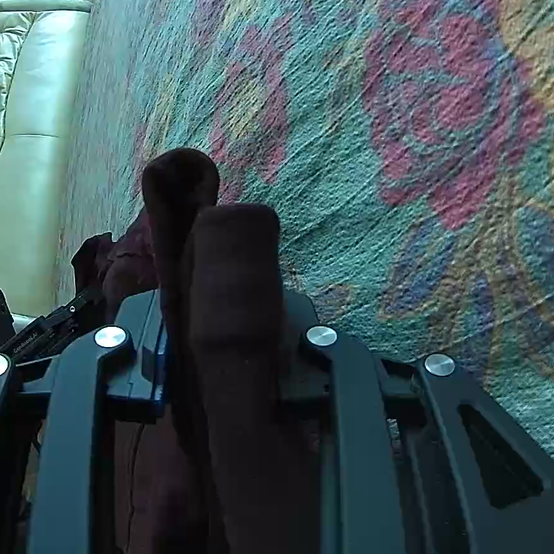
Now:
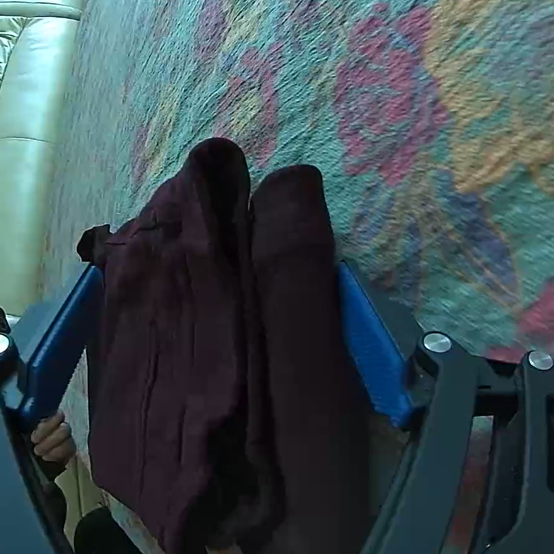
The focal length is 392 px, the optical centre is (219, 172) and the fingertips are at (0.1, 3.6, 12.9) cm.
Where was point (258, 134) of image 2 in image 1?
[262, 138]
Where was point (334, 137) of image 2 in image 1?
[364, 145]
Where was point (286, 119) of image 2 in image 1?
[297, 118]
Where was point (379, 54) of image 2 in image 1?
[427, 23]
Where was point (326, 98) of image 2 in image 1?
[352, 88]
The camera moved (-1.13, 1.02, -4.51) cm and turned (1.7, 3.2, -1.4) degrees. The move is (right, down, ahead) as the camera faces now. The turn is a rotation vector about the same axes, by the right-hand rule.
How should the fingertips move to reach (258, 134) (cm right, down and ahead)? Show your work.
In image 1: (262, 138)
Lens distortion: small
Without the rotation = (262, 138) rotated by (-1.7, -3.2, 1.4) degrees = (241, 151)
Disparity in x = 241 − 258 = -17 px
Pixels from centre = 241 − 219 = 22 px
Depth = (focal length × move right − pixels from centre × move ahead) ÷ disparity = (392 × (-1.13) − 22 × (-4.51)) ÷ (-17) = (-442.96 − (-99.22)) ÷ (-17) = -343.74 ÷ (-17) = 20.2 cm
Right of the camera = (x − centre x) × depth ÷ focal length = (258 − 219) × 20.2 ÷ 392 = 2.0 cm
Down from the camera = (y − centre y) × depth ÷ focal length = (134 − 172) × 20.2 ÷ 392 = -2.0 cm
From the fingertips = (right, down, depth) − fingertips = (2.0, -2.0, 20.2) − (0.1, 3.6, 12.9) = (1.9, -5.6, 7.3) cm
If I closed now, would that point be between the fingertips? no
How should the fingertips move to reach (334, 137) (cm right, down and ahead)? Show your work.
In image 1: (364, 145)
Lens distortion: small
Without the rotation = (364, 145) rotated by (-1.7, -3.2, 1.4) degrees = (340, 160)
Disparity in y = 160 − 137 = 23 px
Pixels from centre = 160 − 172 = -12 px
Depth = (focal length × move down − pixels from centre × move ahead) ÷ disparity = (392 × 1.02 − (-12) × (-4.51)) ÷ 23 = (399.84 − 54.12) ÷ 23 = 345.72 ÷ 23 = 15.0 cm
Right of the camera ≈ 4.6 cm
Down from the camera ≈ -1.4 cm
From the fingertips = (right, down, depth) − fingertips = (4.6, -1.4, 15.0) − (0.1, 3.6, 12.9) = (4.5, -5.0, 2.1) cm
If I closed now, would that point be between the fingertips? no
